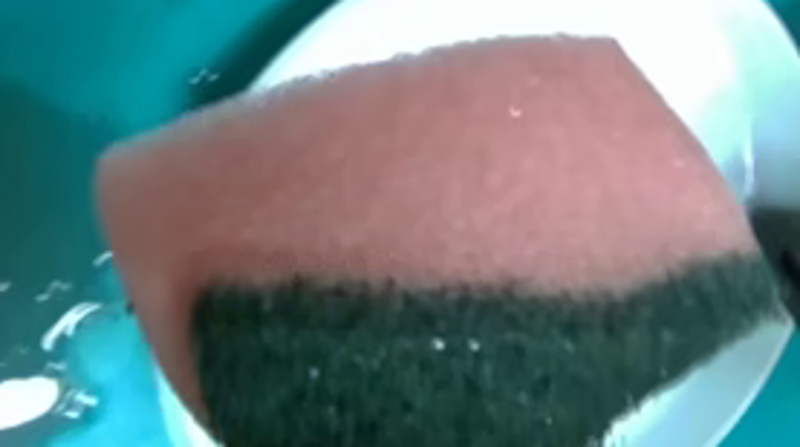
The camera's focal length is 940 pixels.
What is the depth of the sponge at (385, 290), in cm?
8.3
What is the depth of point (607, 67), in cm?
8.8
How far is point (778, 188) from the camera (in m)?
0.278
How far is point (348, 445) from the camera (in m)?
0.069
